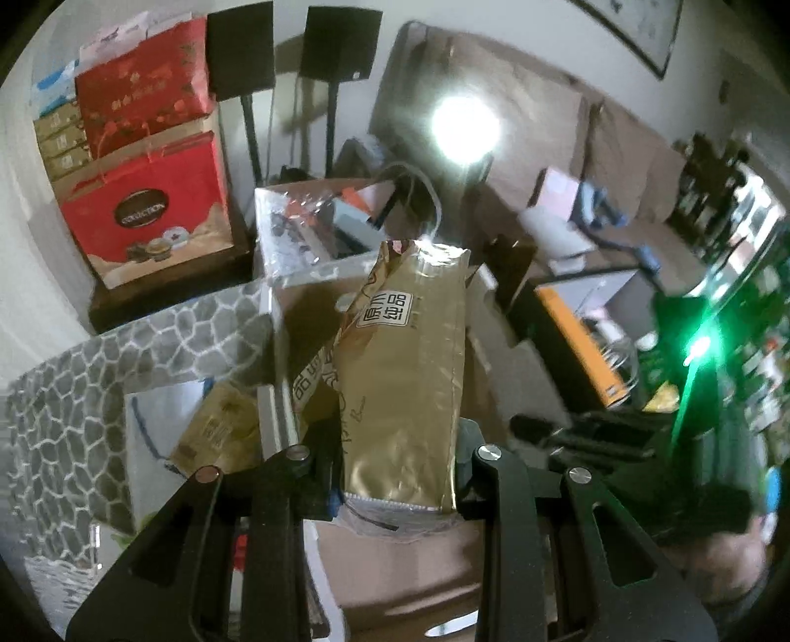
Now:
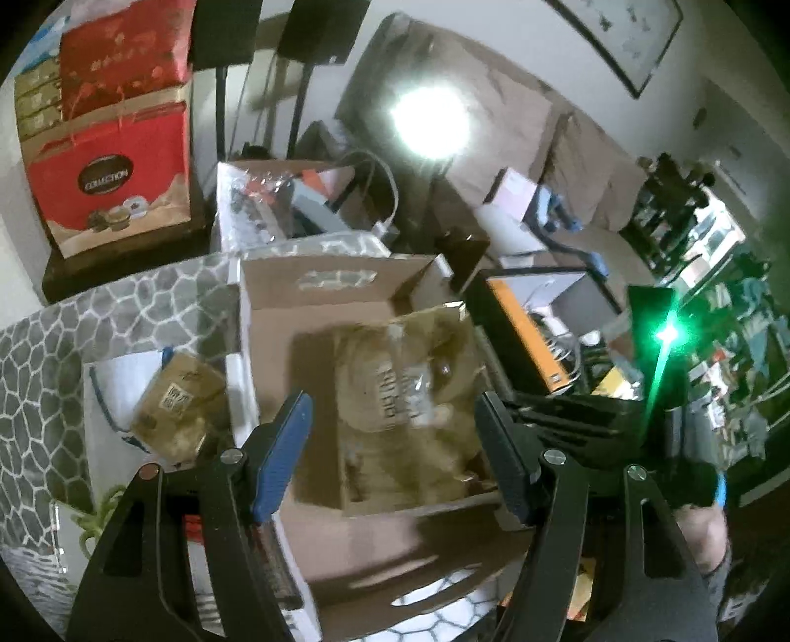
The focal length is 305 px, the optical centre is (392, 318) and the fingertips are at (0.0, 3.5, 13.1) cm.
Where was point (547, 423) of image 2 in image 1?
[579, 447]
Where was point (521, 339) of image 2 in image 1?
[573, 349]
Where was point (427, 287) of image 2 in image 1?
[471, 302]
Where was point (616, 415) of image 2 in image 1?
[654, 433]
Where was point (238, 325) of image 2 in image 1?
[273, 355]
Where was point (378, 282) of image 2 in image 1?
[420, 300]
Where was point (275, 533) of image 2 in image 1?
[306, 558]
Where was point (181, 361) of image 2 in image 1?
[221, 391]
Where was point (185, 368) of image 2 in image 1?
[225, 399]
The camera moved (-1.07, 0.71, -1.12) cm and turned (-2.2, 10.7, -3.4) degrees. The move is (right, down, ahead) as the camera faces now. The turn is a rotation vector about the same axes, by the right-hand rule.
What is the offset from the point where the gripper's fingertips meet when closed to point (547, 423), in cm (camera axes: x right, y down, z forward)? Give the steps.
In image 1: (579, 447)
Lens distortion: too large to triangulate
Estimated depth ~ 15.5 cm
Right of the camera ~ 9.1 cm
Down from the camera ~ 6.2 cm
From the fingertips = (right, down, depth) - fingertips = (9.1, 6.2, 15.5) - (0.0, 3.5, 13.1) = (9.1, 2.7, 2.4) cm
Between the fingers? no
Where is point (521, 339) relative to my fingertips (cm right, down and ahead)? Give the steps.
In image 1: (573, 349)
Lens distortion: too large to triangulate
Estimated depth ~ 26.6 cm
Right of the camera ~ 12.0 cm
Down from the camera ~ 2.0 cm
From the fingertips = (right, down, depth) - fingertips = (12.0, 2.0, 26.6) - (0.0, 3.5, 13.1) = (12.0, -1.5, 13.5) cm
Between the fingers? no
